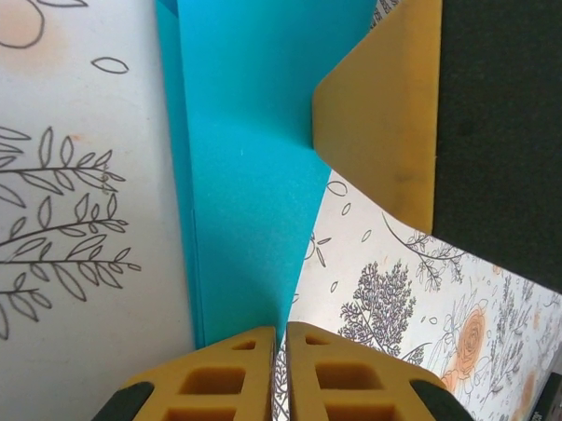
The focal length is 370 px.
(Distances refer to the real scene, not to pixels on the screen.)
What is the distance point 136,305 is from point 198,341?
0.059ft

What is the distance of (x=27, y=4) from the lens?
5.4 centimetres

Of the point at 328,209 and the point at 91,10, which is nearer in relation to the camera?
the point at 91,10

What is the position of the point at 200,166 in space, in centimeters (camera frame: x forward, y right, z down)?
(7.4, -1.6, -0.9)

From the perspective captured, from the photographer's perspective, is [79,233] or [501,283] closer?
[79,233]

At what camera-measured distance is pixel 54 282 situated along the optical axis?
6.1cm

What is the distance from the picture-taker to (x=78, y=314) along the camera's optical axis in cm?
6.5

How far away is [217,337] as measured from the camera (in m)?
0.083

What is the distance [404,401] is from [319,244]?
5.5 centimetres

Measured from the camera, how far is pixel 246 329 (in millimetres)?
87

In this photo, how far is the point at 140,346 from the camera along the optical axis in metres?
0.073

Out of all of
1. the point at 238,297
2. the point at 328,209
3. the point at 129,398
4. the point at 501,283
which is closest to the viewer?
the point at 129,398

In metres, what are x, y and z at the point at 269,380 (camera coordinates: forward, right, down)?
(0.065, -0.002, 0.030)

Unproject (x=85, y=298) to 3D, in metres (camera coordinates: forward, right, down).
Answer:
(0.065, -0.035, 0.016)

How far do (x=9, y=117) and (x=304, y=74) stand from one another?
0.189 ft

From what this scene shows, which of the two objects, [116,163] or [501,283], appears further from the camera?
[501,283]

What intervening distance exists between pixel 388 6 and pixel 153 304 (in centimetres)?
11.4

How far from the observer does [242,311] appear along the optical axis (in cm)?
8.5

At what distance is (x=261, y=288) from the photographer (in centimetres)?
8.6

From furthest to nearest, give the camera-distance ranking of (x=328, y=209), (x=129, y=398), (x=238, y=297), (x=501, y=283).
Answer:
(x=501, y=283) → (x=328, y=209) → (x=238, y=297) → (x=129, y=398)

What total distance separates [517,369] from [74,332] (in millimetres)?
334

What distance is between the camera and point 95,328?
6.7cm

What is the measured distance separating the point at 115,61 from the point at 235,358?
60 millimetres
